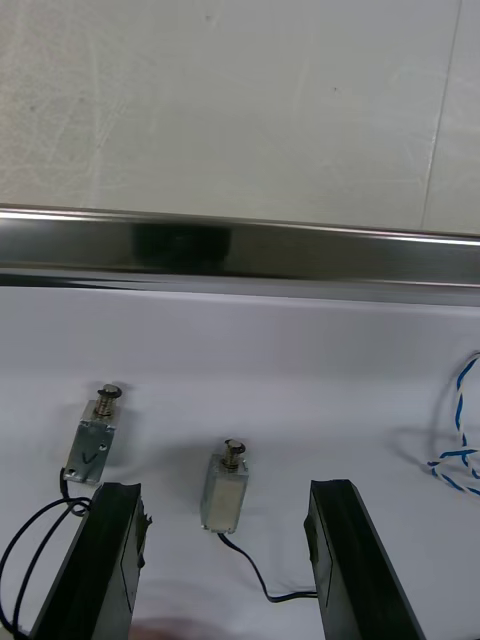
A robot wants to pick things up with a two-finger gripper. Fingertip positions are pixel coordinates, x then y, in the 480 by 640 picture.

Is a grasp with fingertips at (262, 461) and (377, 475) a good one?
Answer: No

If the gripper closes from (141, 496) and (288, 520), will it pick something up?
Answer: Yes

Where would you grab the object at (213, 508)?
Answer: [[161, 478], [281, 499]]

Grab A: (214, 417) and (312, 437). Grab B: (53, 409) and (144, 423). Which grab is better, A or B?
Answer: B

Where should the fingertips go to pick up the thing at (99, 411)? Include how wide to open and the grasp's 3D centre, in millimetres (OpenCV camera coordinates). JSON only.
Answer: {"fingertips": [[41, 412], [151, 441]], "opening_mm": 33, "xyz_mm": [-39, 35, 115]}

